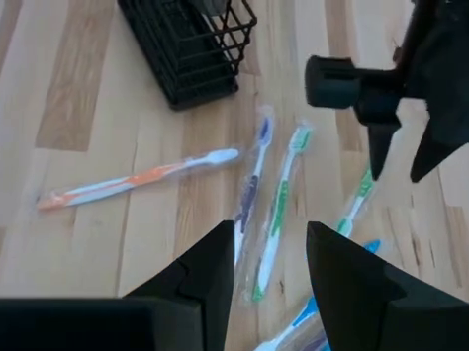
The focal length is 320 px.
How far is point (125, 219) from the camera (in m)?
0.289
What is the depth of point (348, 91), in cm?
21.5
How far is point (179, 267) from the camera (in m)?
0.070
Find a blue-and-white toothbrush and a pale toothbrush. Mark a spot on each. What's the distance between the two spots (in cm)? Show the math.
Blue-and-white toothbrush: pixel (307, 312), depth: about 28.6 cm
Pale toothbrush: pixel (298, 143), depth: about 34.5 cm
Gap in the image plane: about 15.8 cm
Depth gap = 34.5 - 28.6 = 5.9 cm
Total distance = sqrt(gap in the image plane^2 + depth gap^2) = sqrt(15.8^2 + 5.9^2) = 16.9 cm
